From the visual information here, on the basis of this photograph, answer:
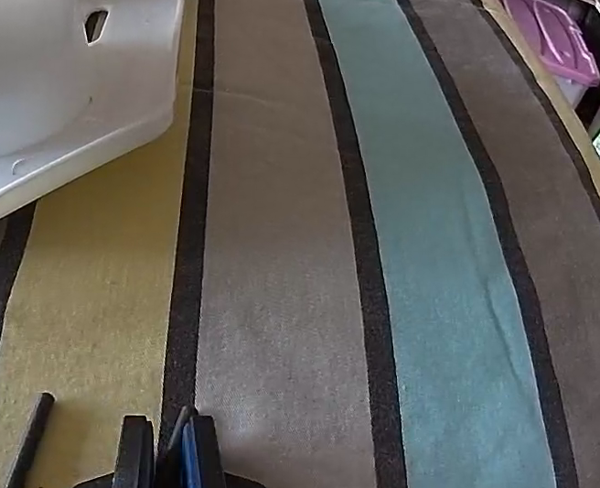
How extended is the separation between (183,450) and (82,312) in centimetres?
5.2

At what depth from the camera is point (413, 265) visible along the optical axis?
168 mm

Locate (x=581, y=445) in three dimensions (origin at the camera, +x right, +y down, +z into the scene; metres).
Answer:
(0.083, 0.053, 0.139)

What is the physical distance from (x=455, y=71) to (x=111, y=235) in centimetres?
17.3

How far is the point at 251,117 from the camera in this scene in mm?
200

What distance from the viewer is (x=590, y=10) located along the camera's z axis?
51.63 inches

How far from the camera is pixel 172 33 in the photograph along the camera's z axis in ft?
0.644

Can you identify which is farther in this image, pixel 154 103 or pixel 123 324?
pixel 154 103

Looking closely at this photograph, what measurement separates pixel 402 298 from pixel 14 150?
122mm

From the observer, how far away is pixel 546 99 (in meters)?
0.246

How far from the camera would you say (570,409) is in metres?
0.146

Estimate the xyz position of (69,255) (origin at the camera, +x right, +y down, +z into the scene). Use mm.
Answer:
(-65, 3, 149)

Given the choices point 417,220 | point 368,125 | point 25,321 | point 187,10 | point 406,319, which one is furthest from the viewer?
point 187,10

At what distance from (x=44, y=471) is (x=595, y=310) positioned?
171mm

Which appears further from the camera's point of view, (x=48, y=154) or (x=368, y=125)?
(x=368, y=125)

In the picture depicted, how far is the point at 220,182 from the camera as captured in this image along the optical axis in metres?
0.176

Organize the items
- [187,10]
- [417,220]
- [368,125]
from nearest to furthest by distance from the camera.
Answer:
[417,220]
[368,125]
[187,10]

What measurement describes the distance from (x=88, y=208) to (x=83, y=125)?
0.026 meters

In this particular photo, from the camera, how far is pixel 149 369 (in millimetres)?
133

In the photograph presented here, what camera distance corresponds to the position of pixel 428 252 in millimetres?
172

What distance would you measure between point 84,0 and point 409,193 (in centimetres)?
16.7

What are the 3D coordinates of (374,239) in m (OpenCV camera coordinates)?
(0.023, -0.002, 0.172)

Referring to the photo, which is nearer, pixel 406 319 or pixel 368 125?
pixel 406 319
